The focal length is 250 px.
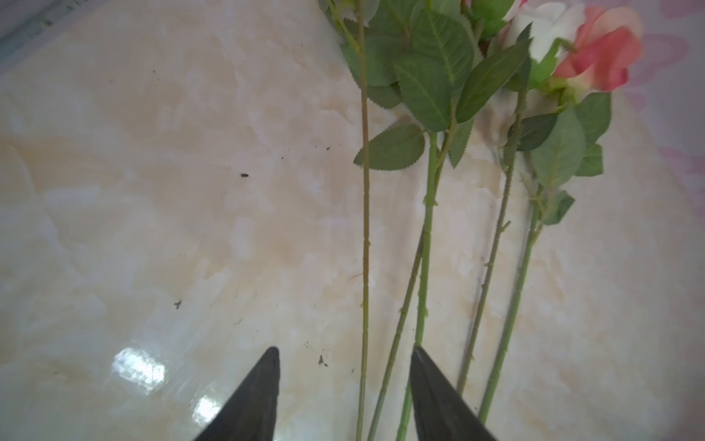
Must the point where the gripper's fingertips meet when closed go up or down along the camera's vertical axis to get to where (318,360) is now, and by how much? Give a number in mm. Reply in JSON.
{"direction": "down", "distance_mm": 39}

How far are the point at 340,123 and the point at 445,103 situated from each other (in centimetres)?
7.3

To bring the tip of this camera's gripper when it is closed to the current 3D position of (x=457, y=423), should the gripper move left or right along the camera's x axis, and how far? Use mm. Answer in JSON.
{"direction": "right", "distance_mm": 29}

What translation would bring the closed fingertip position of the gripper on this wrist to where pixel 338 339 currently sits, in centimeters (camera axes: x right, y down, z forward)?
(-0.2, 2.7, 8.0)

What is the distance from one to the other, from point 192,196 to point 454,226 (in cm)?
19.5

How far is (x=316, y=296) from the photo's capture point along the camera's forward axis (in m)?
0.17

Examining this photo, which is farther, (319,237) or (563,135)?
(563,135)

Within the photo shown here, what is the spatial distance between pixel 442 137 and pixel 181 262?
0.667 ft

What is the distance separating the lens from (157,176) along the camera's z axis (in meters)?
0.15

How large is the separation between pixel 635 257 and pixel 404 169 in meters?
0.32

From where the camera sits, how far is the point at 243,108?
162 mm

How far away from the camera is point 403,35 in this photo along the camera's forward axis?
0.18 meters

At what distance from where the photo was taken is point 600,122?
0.23 metres

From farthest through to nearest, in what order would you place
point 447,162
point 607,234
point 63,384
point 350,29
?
1. point 607,234
2. point 447,162
3. point 350,29
4. point 63,384

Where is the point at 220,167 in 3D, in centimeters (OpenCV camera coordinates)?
(-7.8, -3.1, 15.6)

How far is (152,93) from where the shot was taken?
5.76 inches

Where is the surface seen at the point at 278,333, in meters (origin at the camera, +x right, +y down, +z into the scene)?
(-0.042, 0.069, 0.163)

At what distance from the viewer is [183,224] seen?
0.15 meters

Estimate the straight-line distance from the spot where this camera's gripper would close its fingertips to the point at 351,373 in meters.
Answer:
0.10

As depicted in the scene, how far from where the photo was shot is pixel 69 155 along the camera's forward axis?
0.13 metres

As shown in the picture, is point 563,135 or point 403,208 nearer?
point 403,208

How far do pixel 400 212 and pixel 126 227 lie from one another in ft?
0.58

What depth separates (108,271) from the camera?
13.7 centimetres

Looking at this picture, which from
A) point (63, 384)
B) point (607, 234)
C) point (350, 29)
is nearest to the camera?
point (63, 384)

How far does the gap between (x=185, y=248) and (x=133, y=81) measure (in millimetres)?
96

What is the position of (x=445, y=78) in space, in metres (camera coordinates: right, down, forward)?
(0.068, -0.088, 0.162)

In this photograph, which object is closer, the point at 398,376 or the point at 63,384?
the point at 63,384
